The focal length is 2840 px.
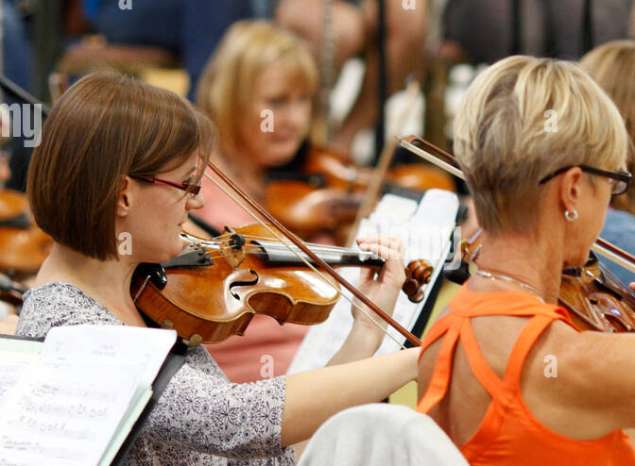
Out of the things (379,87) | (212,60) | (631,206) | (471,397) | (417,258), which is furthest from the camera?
(379,87)

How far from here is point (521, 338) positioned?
276cm

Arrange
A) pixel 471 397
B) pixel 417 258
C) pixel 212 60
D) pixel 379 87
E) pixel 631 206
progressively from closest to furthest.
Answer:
1. pixel 471 397
2. pixel 417 258
3. pixel 631 206
4. pixel 212 60
5. pixel 379 87

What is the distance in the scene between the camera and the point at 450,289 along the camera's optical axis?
322 inches

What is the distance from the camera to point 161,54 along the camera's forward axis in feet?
26.4

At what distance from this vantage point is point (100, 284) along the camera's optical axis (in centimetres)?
334

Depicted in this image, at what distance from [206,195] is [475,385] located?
3.02 meters

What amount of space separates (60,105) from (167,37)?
486 cm

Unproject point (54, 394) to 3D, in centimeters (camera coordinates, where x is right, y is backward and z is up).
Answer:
(-26, -281, -16)

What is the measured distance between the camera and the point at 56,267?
3.32m

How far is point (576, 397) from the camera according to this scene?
272 cm

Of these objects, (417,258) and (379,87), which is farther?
(379,87)

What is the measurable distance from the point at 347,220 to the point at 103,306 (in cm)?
346

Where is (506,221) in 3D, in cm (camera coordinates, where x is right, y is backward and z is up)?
(20, -298, 1)

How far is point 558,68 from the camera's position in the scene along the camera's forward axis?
296cm

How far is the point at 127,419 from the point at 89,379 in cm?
10

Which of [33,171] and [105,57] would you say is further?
[105,57]

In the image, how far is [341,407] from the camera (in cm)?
312

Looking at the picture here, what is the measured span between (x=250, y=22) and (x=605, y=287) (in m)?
3.44

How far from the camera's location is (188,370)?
3.11 meters

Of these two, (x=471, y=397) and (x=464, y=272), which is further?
(x=464, y=272)

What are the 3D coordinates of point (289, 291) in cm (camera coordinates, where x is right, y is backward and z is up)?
(-4, -399, -8)

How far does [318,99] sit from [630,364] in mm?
5617
